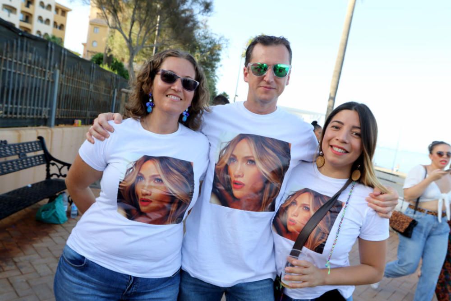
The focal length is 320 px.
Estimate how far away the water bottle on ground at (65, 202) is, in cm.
527.0
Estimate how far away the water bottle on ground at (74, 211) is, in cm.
521.9
